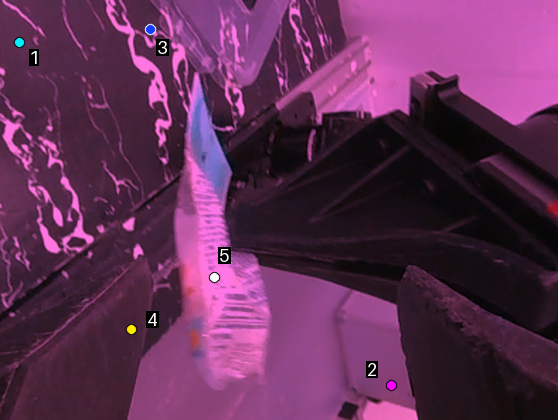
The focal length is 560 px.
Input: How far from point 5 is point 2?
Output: approximately 737 mm
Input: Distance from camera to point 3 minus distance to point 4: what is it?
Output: approximately 342 mm
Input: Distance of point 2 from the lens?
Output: approximately 842 mm
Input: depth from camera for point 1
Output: approximately 373 mm
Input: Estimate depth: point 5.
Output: approximately 172 mm
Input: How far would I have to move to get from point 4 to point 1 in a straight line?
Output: approximately 315 mm
